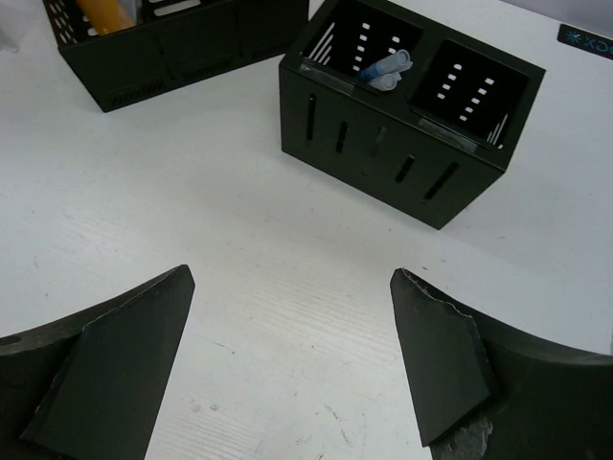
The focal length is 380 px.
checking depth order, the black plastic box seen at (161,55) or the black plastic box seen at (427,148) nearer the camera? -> the black plastic box seen at (427,148)
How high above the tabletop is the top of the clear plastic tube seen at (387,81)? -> about 14.2 centimetres
